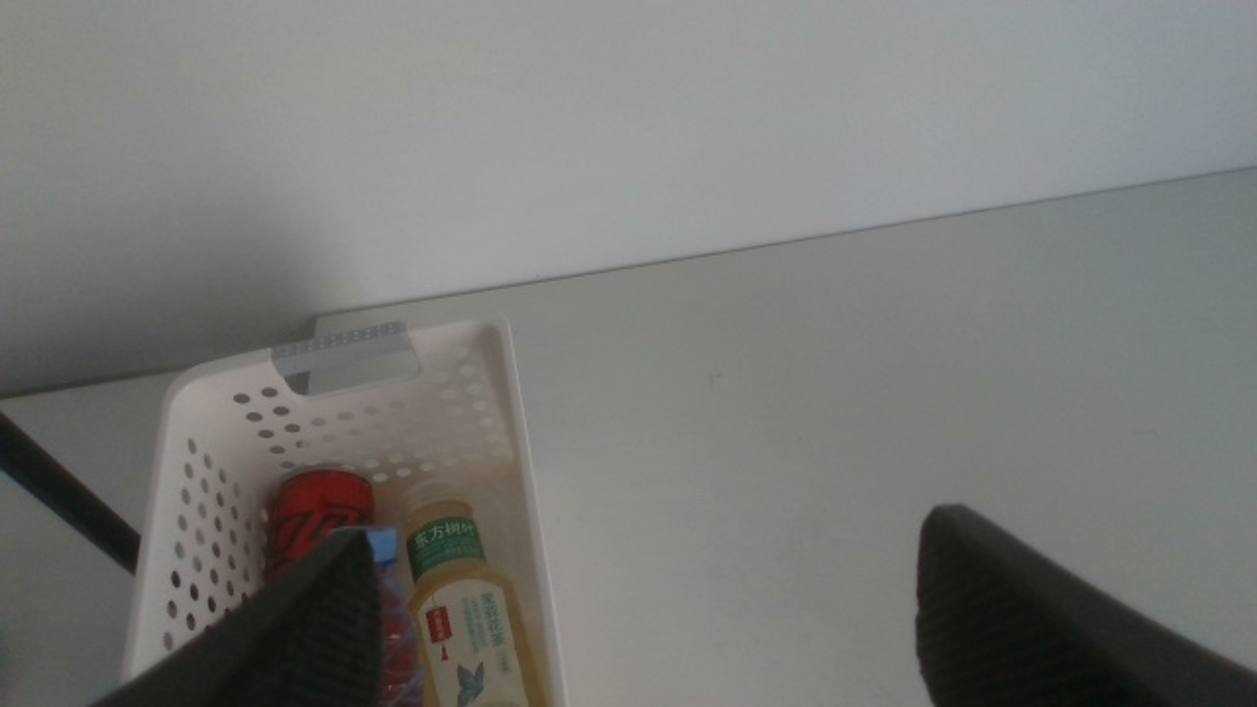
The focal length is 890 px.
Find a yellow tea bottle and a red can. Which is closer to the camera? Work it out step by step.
Yellow tea bottle: pixel (464, 617), depth ≈ 45.4 cm
Red can: pixel (315, 515), depth ≈ 51.0 cm
Comparison: 45.4 < 51.0
Closer to the camera: yellow tea bottle
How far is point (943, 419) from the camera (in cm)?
56.9
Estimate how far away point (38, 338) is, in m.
0.66
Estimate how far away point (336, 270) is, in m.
0.64
